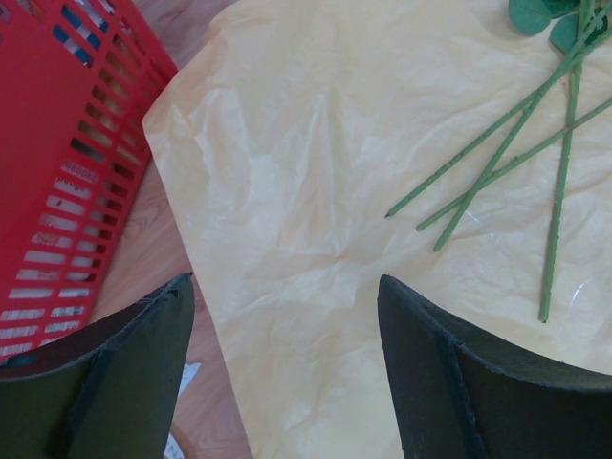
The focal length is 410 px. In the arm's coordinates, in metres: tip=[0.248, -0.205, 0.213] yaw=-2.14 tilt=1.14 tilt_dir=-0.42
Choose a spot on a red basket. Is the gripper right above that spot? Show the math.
Red basket: pixel (20, 81)
Spot straight below the gripper: (360, 308)
Error right in the image ≈ -0.188 m
Error up in the image ≈ 0.133 m
Image right, in the arm's axes = (cos(yaw), sin(yaw)) = (cos(-2.14), sin(-2.14)) = (-0.539, -0.842)
Image up, in the arm's axes = (-sin(yaw), cos(yaw)) = (0.842, -0.539)
Move = error right · image right + error up · image up = -0.188 · (-0.539, -0.842) + 0.133 · (0.842, -0.539) = (0.213, 0.087) m
New position = tip + move = (0.248, -0.205) + (0.213, 0.087) = (0.461, -0.118) m
Distance to move = √(0.213² + 0.087²) = 0.230 m
Lined up (within 0.02 m)? 0.230 ≥ 0.02, so no
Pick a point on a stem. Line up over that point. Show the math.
Stem: pixel (578, 53)
Spot straight below the gripper: (360, 308)
Error right in the image ≈ 0.175 m
Error up in the image ≈ 0.195 m
Image right, in the arm's axes = (cos(yaw), sin(yaw)) = (cos(-2.14), sin(-2.14)) = (-0.539, -0.842)
Image up, in the arm's axes = (-sin(yaw), cos(yaw)) = (0.842, -0.539)
Move = error right · image right + error up · image up = 0.175 · (-0.539, -0.842) + 0.195 · (0.842, -0.539) = (0.070, -0.252) m
New position = tip + move = (0.248, -0.205) + (0.070, -0.252) = (0.318, -0.457) m
Distance to move = √(0.070² + (-0.252)²) = 0.262 m
Lined up to begin with (within 0.02 m)? 0.262 ≥ 0.02, so no
